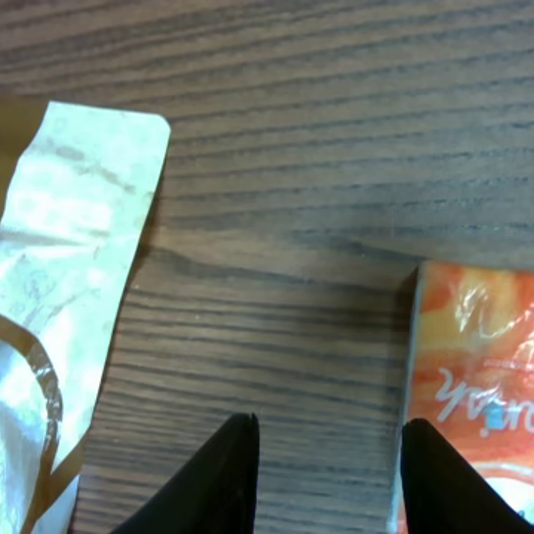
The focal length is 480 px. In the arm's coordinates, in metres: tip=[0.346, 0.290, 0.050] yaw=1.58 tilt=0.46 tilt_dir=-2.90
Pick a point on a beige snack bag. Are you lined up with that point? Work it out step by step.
Beige snack bag: pixel (9, 180)
Going straight down, the gripper lands at: (354, 381)
Offset right in the picture ≈ -0.109 m
Offset up in the picture ≈ 0.062 m
Picture right, in the arm's axes = (cos(yaw), sin(yaw)) = (cos(1.58), sin(1.58)) = (-0.009, 1.000)
Picture up, in the arm's axes = (-sin(yaw), cos(yaw)) = (-1.000, -0.009)
Move = offset right * picture right + offset up * picture up = -0.109 * (-0.009, 1.000) + 0.062 * (-1.000, -0.009) = (-0.061, -0.110) m
Goal = tip + move = (0.346, 0.290) + (-0.061, -0.110) = (0.285, 0.180) m
Length of the move = sqrt((-0.061)^2 + (-0.110)^2) = 0.126 m
Lined up (within 0.02 m)? 0.126 >= 0.02, so no
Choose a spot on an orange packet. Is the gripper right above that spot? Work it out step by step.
Orange packet: pixel (521, 333)
Going straight down, the gripper lands at: (354, 381)
Offset right in the picture ≈ 0.043 m
Offset up in the picture ≈ 0.020 m
Picture right, in the arm's axes = (cos(yaw), sin(yaw)) = (cos(1.58), sin(1.58)) = (-0.009, 1.000)
Picture up, in the arm's axes = (-sin(yaw), cos(yaw)) = (-1.000, -0.009)
Move = offset right * picture right + offset up * picture up = 0.043 * (-0.009, 1.000) + 0.020 * (-1.000, -0.009) = (-0.020, 0.043) m
Goal = tip + move = (0.346, 0.290) + (-0.020, 0.043) = (0.326, 0.333) m
Length of the move = sqrt((-0.020)^2 + 0.043^2) = 0.047 m
Lined up (within 0.02 m)? 0.047 >= 0.02, so no
